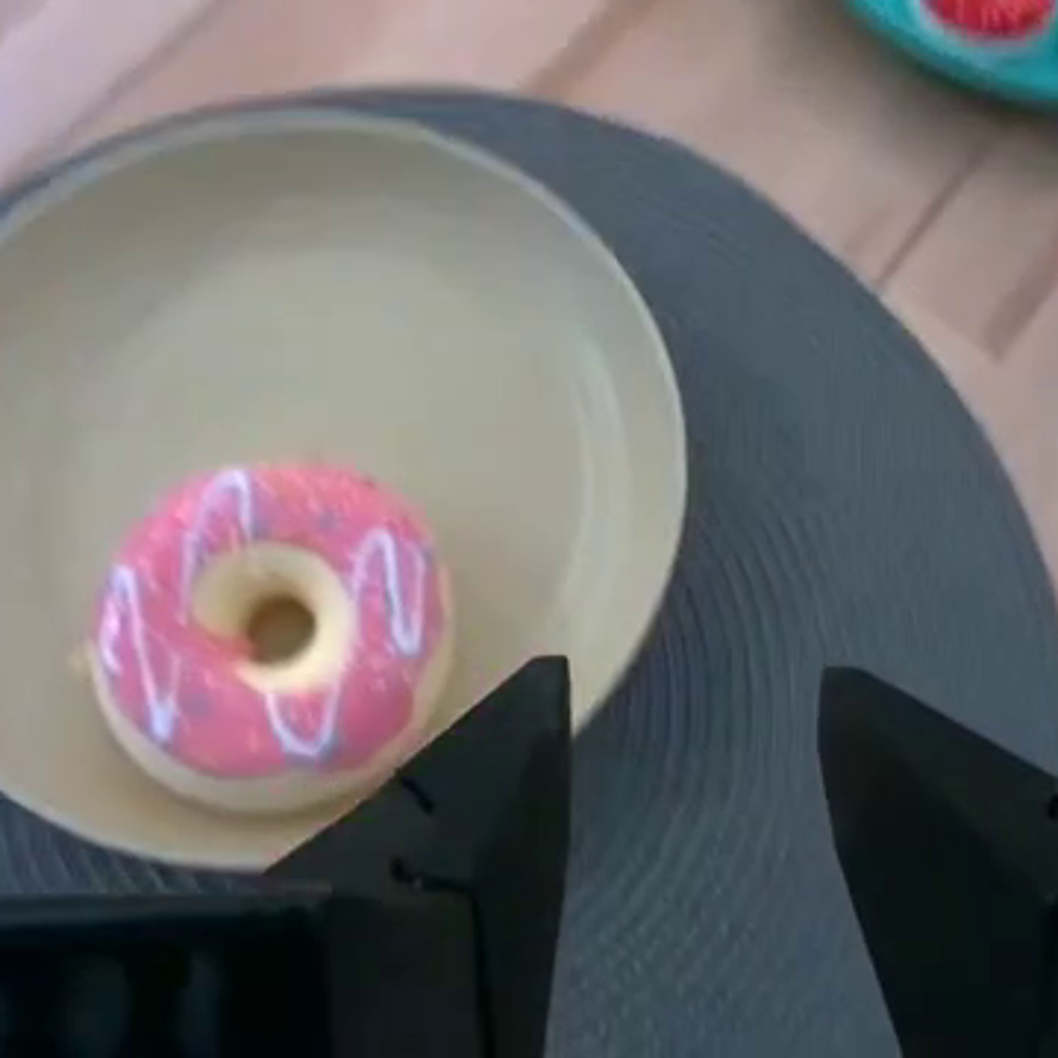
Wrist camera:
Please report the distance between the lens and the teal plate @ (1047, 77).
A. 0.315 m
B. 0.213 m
A. 0.315 m
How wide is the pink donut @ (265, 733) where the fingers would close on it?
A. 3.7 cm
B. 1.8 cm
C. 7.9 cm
C. 7.9 cm
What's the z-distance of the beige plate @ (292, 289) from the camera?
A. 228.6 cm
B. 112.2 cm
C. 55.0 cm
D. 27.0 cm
D. 27.0 cm
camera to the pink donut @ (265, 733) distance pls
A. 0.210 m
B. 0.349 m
A. 0.210 m
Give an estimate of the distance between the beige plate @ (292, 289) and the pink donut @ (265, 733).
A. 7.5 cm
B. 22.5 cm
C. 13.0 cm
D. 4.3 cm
C. 13.0 cm
